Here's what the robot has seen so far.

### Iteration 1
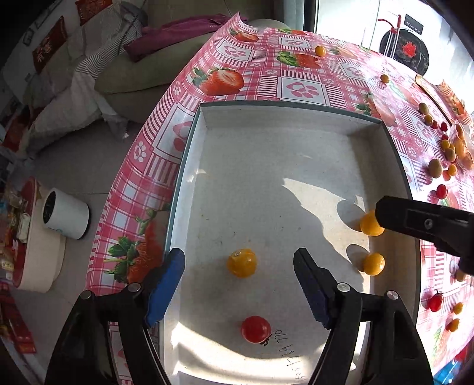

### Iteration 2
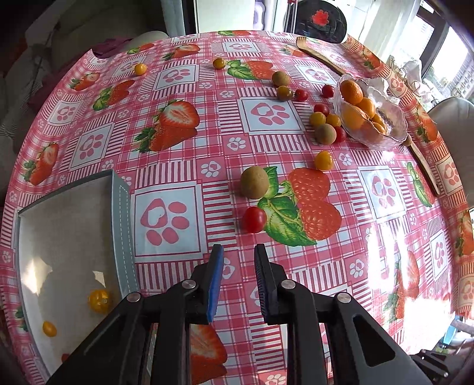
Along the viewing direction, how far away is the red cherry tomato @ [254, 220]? 0.14 meters.
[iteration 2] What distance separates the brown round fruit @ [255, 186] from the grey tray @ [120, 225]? 0.12 meters.
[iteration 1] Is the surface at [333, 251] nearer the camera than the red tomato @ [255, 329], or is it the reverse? The red tomato @ [255, 329].
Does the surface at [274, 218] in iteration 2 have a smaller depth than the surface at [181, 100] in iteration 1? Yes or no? Yes.
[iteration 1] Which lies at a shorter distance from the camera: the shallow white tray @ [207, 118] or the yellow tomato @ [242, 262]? The yellow tomato.
